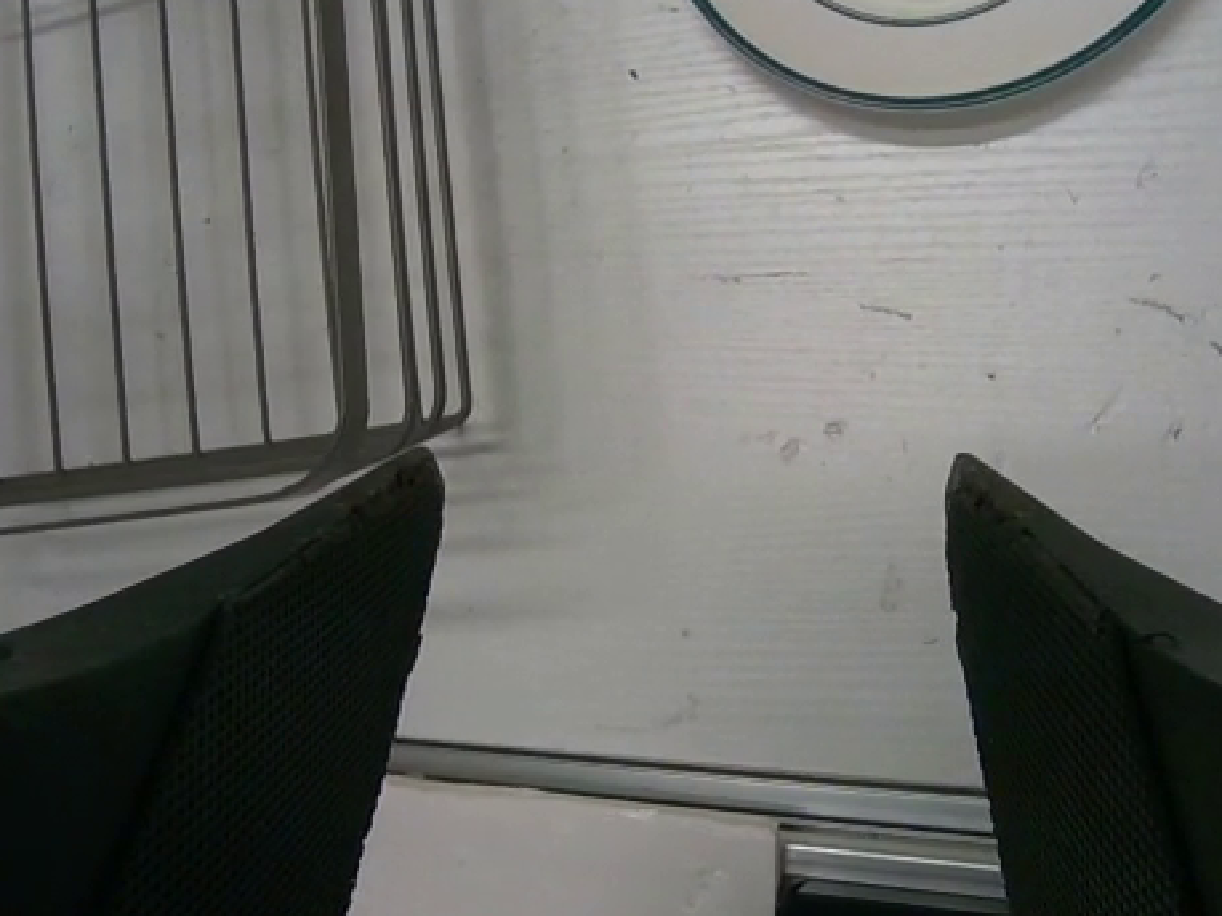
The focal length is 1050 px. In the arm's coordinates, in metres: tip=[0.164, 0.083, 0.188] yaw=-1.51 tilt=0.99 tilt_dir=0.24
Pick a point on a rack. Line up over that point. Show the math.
Rack: pixel (174, 254)
Where the gripper would land: (870, 463)
Offset right in the image ≈ -0.265 m
Offset up in the image ≈ 0.077 m
Image right, in the arm's axes = (cos(yaw), sin(yaw)) = (cos(-1.51), sin(-1.51)) = (0.061, -0.998)
Image up, in the arm's axes = (-sin(yaw), cos(yaw)) = (0.998, 0.061)
Move = offset right · image right + offset up · image up = -0.265 · (0.061, -0.998) + 0.077 · (0.998, 0.061) = (0.061, 0.269) m
Target = tip + move = (0.164, 0.083) + (0.061, 0.269) = (0.225, 0.352) m
Distance to move = √(0.061² + 0.269²) = 0.276 m
Already lined up (within 0.02 m)? 0.276 ≥ 0.02, so no
